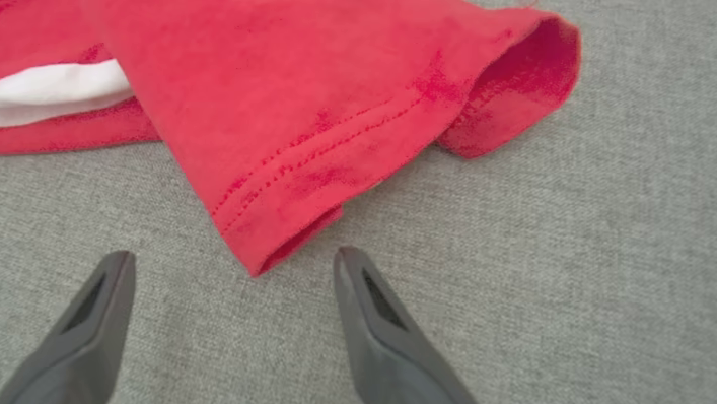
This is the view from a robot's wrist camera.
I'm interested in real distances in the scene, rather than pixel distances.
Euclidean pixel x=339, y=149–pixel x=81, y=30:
0.111m
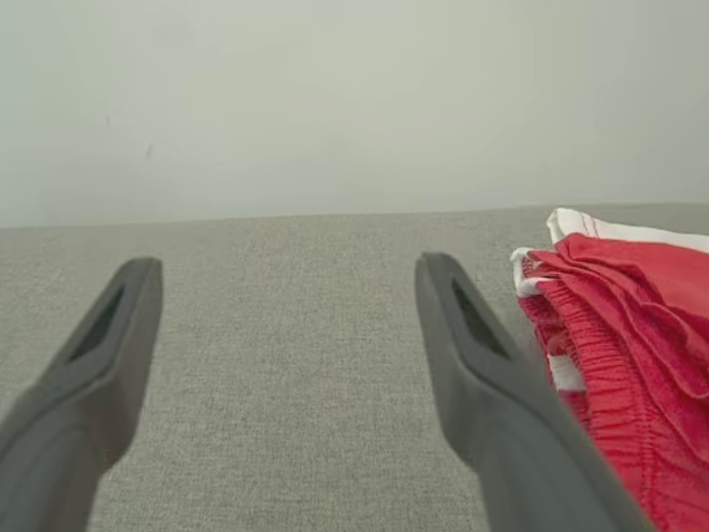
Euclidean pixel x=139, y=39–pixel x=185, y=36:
0.043m
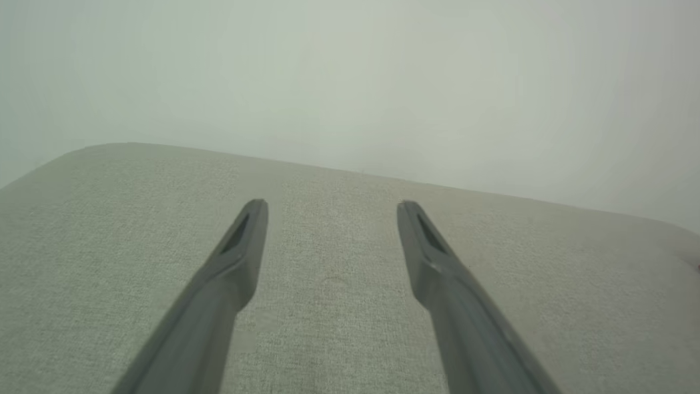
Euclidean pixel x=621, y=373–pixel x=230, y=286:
0.320m
